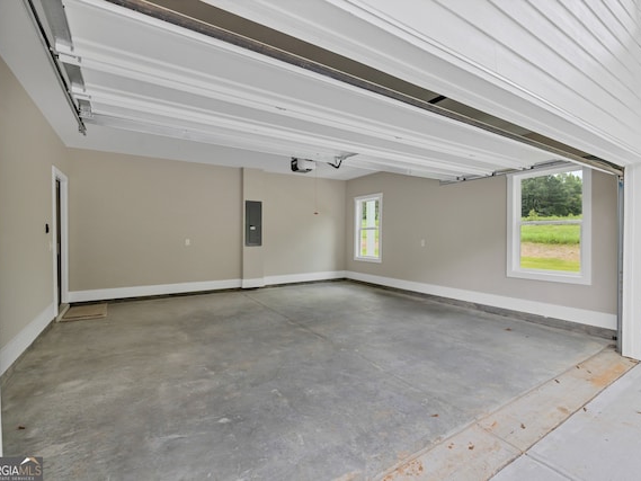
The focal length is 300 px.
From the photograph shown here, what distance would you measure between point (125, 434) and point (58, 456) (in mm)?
322

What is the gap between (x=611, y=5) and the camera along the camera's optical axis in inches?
94.2

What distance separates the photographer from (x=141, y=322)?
448cm

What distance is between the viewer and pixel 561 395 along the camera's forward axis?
2.40 m

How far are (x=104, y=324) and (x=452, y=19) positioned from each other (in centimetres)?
517

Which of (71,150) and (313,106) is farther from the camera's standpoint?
(71,150)

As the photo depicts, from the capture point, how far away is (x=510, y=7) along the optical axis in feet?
5.12

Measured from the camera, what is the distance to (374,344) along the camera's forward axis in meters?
3.54

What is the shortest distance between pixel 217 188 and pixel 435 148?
4.89m

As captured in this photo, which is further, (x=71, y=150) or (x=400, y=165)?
(x=71, y=150)

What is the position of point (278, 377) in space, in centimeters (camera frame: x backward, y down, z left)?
(-274, 123, 37)

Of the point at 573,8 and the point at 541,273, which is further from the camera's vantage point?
the point at 541,273

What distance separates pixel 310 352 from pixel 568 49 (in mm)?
3314

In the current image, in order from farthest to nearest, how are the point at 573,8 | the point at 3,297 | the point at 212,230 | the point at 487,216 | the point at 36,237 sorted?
1. the point at 212,230
2. the point at 487,216
3. the point at 36,237
4. the point at 3,297
5. the point at 573,8

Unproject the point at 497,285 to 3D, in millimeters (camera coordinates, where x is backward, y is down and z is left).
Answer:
(-4754, 718, -2823)

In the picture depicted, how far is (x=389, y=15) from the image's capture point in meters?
1.13

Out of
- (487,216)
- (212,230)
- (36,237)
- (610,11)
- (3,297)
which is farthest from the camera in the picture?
(212,230)

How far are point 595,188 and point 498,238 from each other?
1.34m

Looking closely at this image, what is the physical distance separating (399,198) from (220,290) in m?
4.40

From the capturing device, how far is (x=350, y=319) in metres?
4.58

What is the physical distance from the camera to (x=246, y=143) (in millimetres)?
3352

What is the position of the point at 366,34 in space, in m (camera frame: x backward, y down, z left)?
(-1.17, -0.80, -0.18)

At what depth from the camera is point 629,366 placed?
2.92 metres
